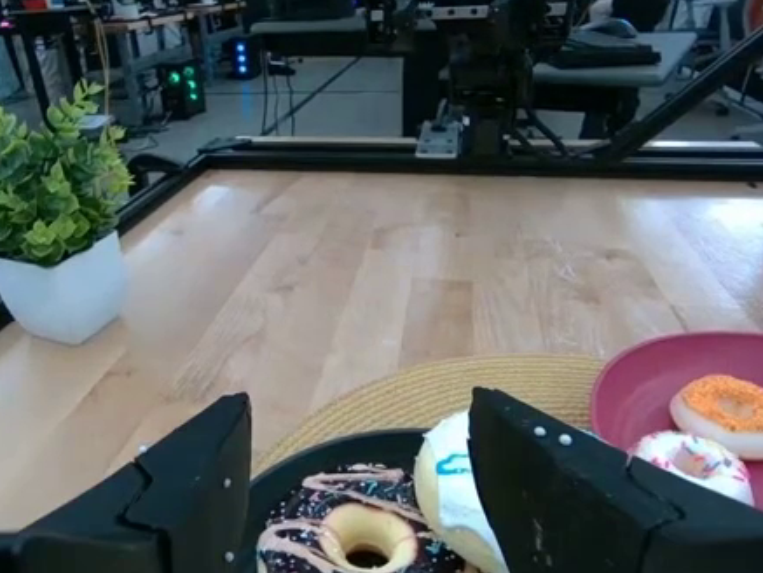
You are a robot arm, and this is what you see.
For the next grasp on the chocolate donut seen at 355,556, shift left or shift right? right
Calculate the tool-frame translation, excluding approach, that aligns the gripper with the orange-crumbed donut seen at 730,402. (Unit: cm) right by 21 cm, down by 9 cm
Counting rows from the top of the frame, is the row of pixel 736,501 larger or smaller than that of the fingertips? larger
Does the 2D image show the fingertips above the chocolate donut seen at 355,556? yes
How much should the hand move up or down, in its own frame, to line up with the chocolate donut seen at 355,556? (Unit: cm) down by 12 cm
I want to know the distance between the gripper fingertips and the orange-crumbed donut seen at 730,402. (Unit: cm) approximately 27 cm
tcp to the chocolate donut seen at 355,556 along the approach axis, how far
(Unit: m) approximately 0.08 m
